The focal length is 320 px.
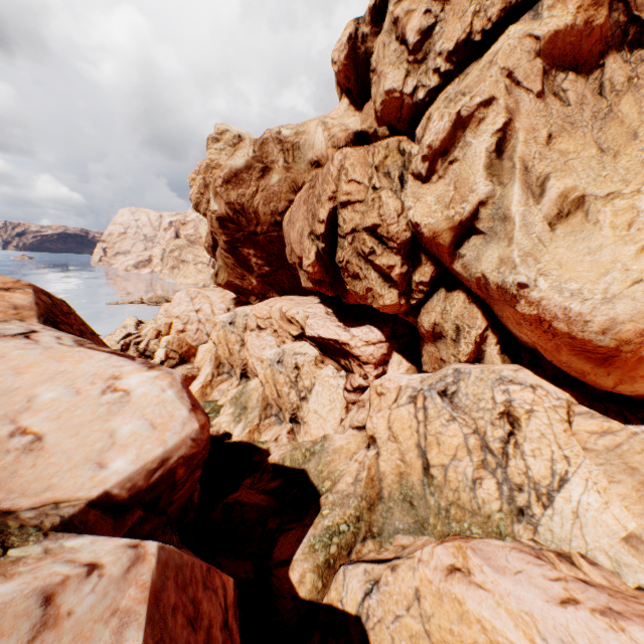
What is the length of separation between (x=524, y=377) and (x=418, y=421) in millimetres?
4274

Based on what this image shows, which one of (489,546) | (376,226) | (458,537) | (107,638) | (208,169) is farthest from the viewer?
(208,169)

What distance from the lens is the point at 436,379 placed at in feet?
44.9

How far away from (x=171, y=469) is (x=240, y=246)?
2423cm

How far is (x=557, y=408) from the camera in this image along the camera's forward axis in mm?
11125

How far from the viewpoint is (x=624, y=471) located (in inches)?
372

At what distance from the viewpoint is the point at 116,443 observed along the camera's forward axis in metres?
7.86

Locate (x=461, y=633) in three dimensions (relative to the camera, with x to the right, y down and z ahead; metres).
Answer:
(3.19, 7.14, 7.38)

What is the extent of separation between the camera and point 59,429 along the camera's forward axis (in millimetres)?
7668

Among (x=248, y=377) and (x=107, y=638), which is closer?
(x=107, y=638)

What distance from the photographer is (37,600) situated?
147 inches

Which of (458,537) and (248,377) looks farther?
(248,377)

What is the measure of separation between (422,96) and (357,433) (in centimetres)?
1748

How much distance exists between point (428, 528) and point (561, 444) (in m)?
5.40

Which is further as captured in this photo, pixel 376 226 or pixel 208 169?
pixel 208 169

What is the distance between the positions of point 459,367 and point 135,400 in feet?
39.3

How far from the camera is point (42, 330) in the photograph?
34.4 feet

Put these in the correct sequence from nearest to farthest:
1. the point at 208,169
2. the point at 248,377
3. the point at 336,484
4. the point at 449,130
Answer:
1. the point at 449,130
2. the point at 336,484
3. the point at 248,377
4. the point at 208,169

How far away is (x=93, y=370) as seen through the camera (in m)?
9.31

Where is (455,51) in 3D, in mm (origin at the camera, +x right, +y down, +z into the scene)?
(6153, -12468, 14859)

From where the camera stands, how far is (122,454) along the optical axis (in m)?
7.71

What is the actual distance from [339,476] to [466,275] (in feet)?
34.0

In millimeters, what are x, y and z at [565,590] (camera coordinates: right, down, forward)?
(5784, 6383, 7664)
